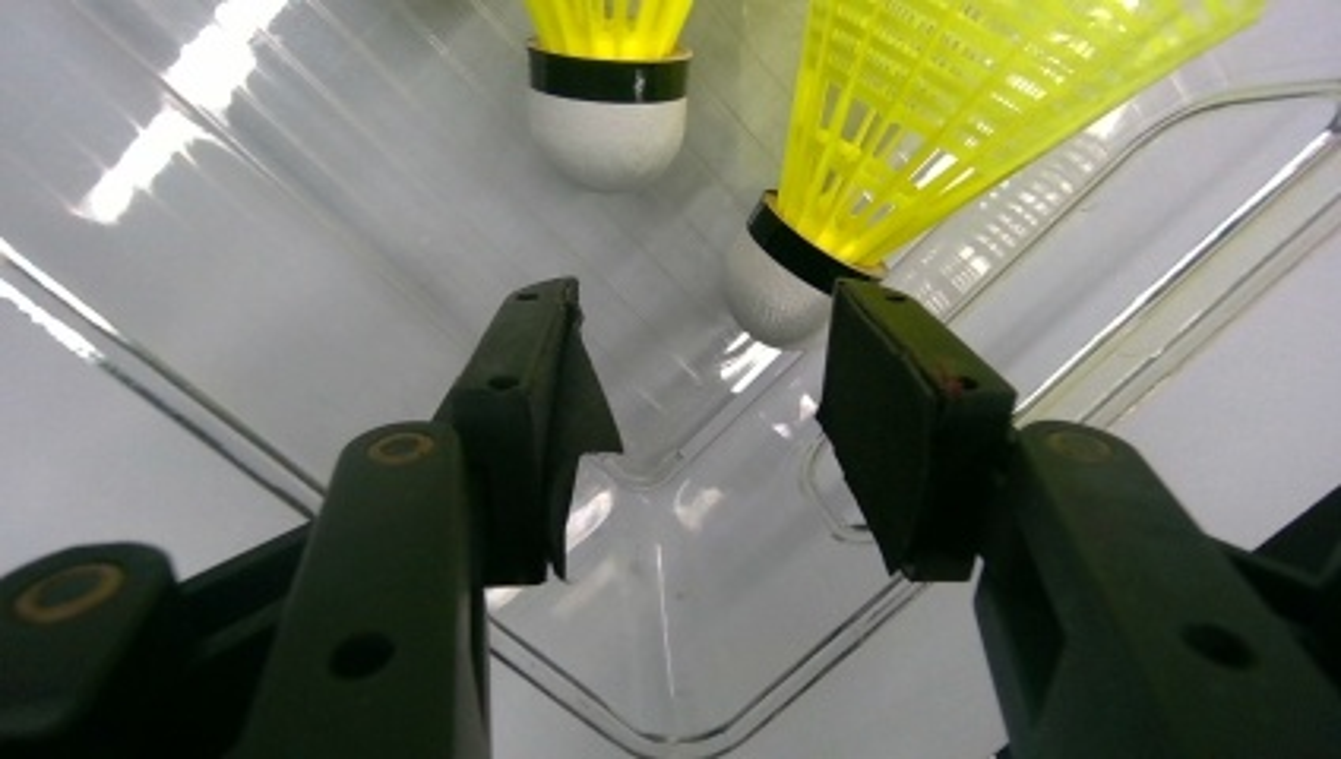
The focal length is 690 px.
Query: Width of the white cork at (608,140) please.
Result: 1.4 cm.
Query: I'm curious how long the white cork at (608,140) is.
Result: 2.3 cm.
